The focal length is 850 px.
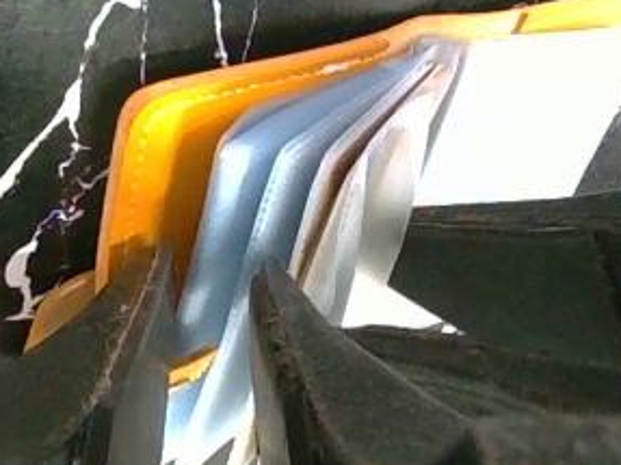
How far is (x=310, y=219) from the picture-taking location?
156 millimetres

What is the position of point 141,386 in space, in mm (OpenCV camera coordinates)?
(-20, 18, 101)

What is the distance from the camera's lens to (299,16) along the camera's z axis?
148mm

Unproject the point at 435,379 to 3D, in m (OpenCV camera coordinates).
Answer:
(0.019, 0.023, 0.139)

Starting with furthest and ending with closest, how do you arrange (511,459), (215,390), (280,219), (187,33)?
(215,390) > (280,219) > (187,33) > (511,459)

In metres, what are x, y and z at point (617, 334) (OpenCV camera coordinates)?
(0.058, 0.019, 0.172)

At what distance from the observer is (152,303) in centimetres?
11.5

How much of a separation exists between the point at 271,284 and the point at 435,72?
6.2cm

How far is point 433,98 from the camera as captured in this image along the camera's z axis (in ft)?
0.544

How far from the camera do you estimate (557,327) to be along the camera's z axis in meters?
0.178

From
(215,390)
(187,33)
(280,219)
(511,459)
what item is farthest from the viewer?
(215,390)

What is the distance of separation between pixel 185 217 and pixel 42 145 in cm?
3.0

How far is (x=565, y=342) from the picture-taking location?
17.9 cm

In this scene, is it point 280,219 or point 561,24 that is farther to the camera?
point 561,24

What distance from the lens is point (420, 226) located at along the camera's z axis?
177 mm

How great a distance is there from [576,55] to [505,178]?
0.033m

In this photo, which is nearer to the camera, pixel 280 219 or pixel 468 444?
pixel 468 444

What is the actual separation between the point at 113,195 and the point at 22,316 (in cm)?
3.3

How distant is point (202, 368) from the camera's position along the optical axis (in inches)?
6.71

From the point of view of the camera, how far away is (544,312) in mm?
177

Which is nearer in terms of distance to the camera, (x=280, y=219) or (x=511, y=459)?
(x=511, y=459)

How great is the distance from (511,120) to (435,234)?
0.035 metres
